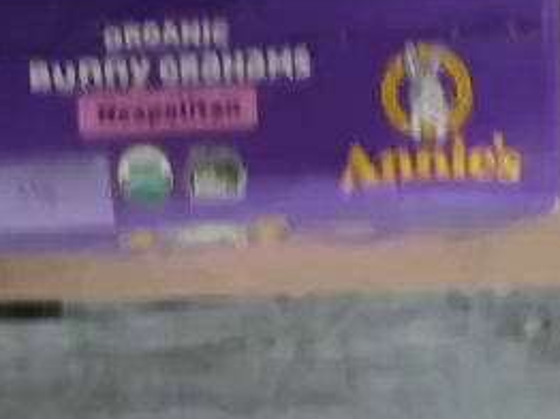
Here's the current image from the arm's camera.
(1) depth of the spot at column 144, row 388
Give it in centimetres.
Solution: approx. 49.8 centimetres
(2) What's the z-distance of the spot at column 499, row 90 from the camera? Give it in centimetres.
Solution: approx. 22.2 centimetres
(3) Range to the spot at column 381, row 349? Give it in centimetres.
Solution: approx. 49.0 centimetres
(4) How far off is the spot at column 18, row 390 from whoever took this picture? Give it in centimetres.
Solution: approx. 50.4 centimetres
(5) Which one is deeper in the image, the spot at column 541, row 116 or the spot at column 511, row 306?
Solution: the spot at column 511, row 306
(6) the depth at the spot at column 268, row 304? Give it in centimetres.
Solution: approx. 49.6 centimetres
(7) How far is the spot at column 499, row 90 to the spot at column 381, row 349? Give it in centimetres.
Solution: approx. 27.7 centimetres
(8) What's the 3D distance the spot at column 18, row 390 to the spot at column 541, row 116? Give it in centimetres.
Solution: approx. 33.0 centimetres
